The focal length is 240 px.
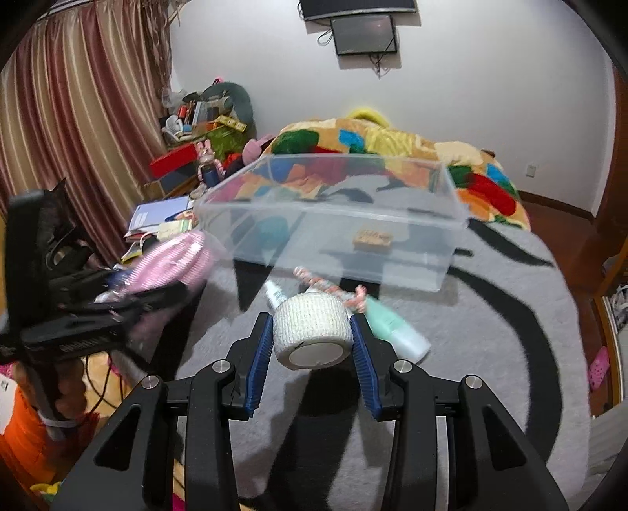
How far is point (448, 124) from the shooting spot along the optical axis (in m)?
1.26

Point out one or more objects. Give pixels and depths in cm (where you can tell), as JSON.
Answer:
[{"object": "white tape roll", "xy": [312, 332], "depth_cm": 9.6}, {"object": "clear bin", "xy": [334, 220]}]

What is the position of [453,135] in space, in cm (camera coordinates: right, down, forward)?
(100.5, -87.3, 129.5)

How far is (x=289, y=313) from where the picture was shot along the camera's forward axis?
106 millimetres

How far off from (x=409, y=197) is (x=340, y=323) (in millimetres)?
259

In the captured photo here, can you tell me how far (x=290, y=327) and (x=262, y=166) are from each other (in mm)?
291

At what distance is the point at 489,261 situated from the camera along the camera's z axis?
21.1cm

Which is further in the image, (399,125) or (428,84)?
(399,125)

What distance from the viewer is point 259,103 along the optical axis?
1.59 m

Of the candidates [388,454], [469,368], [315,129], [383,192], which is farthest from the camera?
[315,129]

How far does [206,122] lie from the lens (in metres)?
1.52

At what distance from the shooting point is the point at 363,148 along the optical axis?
2.500 ft

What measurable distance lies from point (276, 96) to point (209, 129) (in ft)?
1.83

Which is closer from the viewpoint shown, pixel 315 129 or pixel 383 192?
pixel 383 192

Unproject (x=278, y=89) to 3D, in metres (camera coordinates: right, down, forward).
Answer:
(-0.225, -1.284, 1.478)

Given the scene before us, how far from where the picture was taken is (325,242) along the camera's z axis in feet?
0.68

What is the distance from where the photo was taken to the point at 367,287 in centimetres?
21.4

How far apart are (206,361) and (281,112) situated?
1890 millimetres
